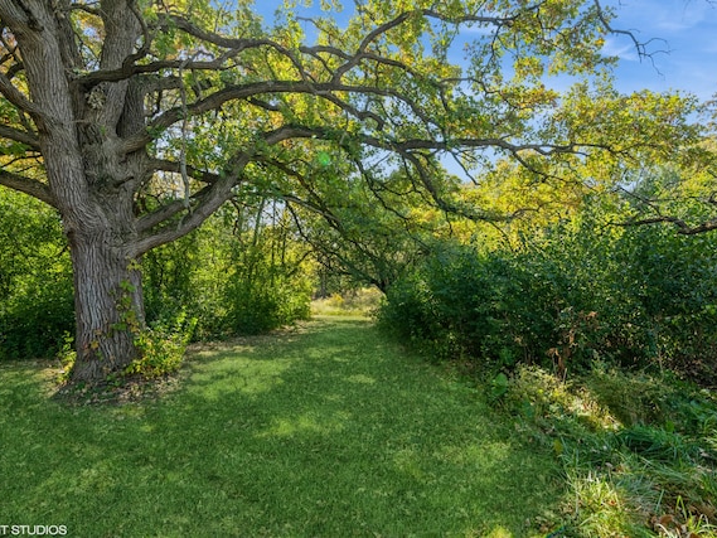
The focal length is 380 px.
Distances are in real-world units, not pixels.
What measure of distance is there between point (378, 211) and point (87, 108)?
462cm

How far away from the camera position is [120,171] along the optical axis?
5.38 meters

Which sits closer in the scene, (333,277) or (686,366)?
(686,366)

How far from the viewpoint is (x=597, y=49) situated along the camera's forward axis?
581cm

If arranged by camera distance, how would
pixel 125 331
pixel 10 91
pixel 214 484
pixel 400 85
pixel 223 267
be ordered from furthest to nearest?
pixel 223 267, pixel 400 85, pixel 125 331, pixel 10 91, pixel 214 484

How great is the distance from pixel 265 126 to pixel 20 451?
6062mm

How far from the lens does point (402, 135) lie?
621 centimetres

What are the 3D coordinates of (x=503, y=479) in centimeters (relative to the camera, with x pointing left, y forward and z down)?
(-110, 285, 160)

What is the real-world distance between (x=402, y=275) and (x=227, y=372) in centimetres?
502

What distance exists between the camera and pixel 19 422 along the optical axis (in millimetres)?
3983

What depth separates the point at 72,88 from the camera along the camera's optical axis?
5.08 m

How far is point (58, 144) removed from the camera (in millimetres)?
4721

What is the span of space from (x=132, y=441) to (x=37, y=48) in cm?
460

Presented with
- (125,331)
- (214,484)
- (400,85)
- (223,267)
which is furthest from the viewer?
(223,267)

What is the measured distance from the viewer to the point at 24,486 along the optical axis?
9.45ft

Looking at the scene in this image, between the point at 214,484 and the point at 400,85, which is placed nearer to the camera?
the point at 214,484

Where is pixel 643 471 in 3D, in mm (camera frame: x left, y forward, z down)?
(-1896, 2477, 1350)

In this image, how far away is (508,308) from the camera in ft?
16.3

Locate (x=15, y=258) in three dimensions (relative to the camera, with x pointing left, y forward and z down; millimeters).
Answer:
(6326, 7223, -185)

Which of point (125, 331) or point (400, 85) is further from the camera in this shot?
point (400, 85)

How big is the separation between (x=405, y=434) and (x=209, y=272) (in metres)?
6.87

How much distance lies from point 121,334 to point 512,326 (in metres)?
5.19

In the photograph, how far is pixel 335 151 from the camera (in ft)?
19.3
